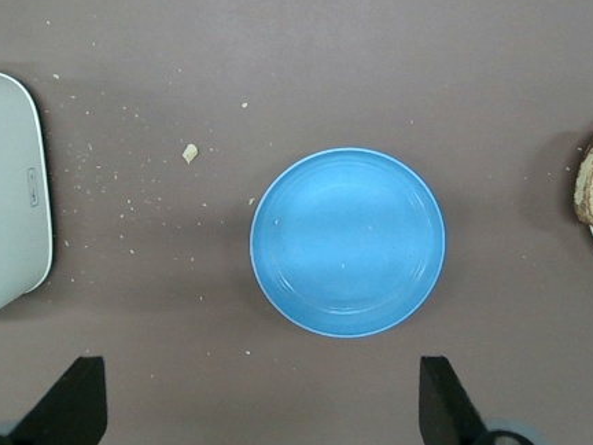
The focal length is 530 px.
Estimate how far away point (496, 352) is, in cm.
57.9
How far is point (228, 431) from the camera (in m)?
0.591
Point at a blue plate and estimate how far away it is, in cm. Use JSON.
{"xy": [346, 228], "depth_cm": 55.8}
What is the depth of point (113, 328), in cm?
57.7
